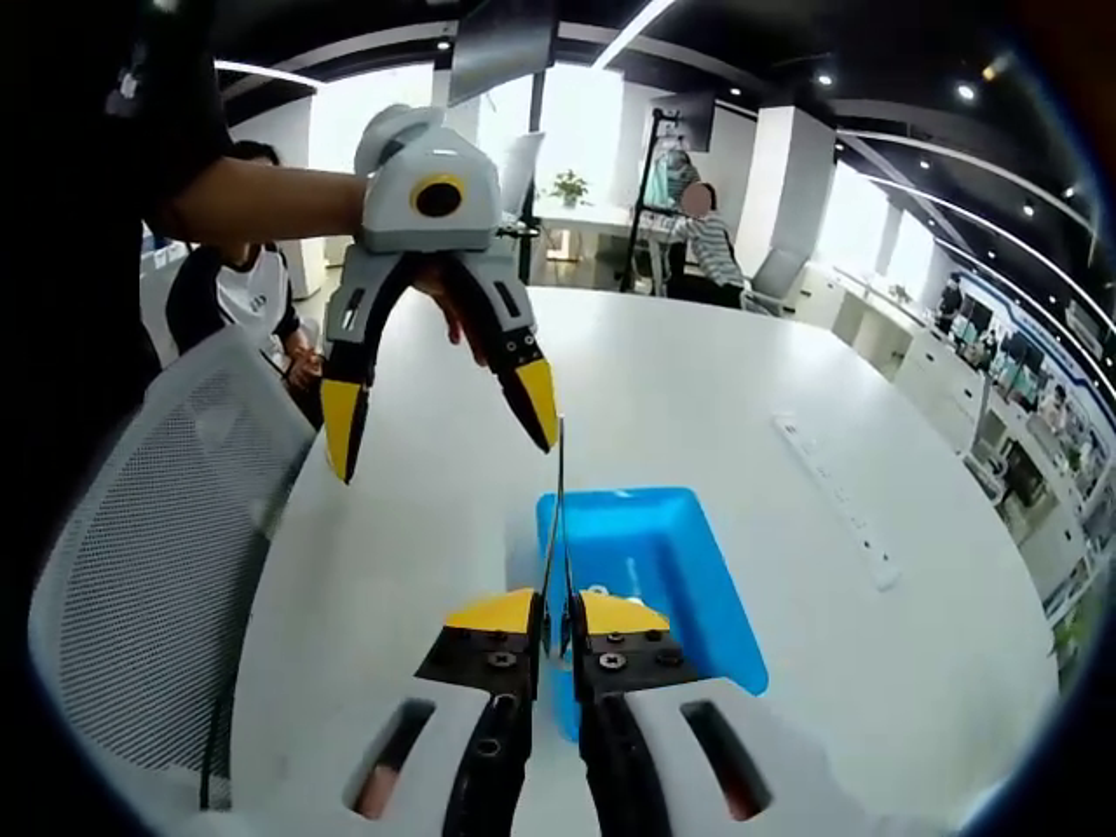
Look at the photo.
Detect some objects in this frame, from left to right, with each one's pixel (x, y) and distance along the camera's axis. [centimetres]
- green potted plant: [569, 185]; 262.0 cm
- blue plastic tray: [658, 548]; 28.3 cm
- gray mesh chair: [776, 283]; 185.1 cm
- white cabinet: [818, 302]; 254.2 cm
- white power strip: [839, 494]; 35.0 cm

